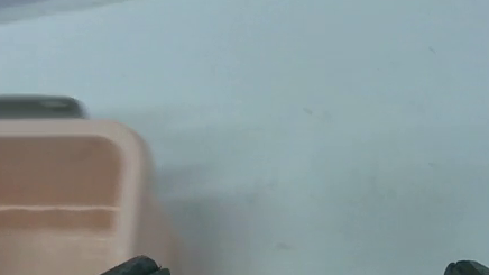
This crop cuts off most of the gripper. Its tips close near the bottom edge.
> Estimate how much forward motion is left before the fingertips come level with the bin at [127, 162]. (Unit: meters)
0.113 meters or so.
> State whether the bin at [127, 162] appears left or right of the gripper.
That's left.
